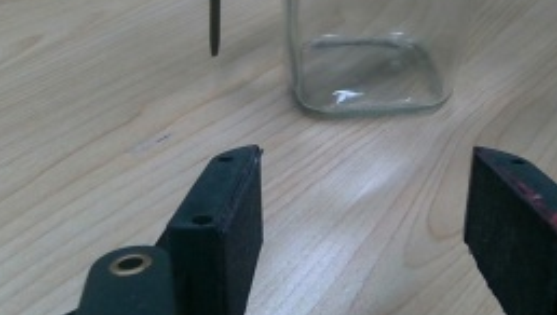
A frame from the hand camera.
[request] Can you tell me which is farther away, the empty jar at (381,18) or the point at (523,197)?
[reply] empty jar at (381,18)
[request] In terms of depth, which comes first from the camera: the point at (426,3) or the point at (35,100)?
[reply] point at (426,3)
[request] How far from the point at (523,197) is the point at (426,3) in inches? Number only.
[reply] 4.4
[request] The empty jar at (381,18) is how far from the point at (236,285) in inches? Number only.
[reply] 4.9
[request] Checking: how far is the point at (50,152) from my camera right now in inches? Number only.
[reply] 7.5
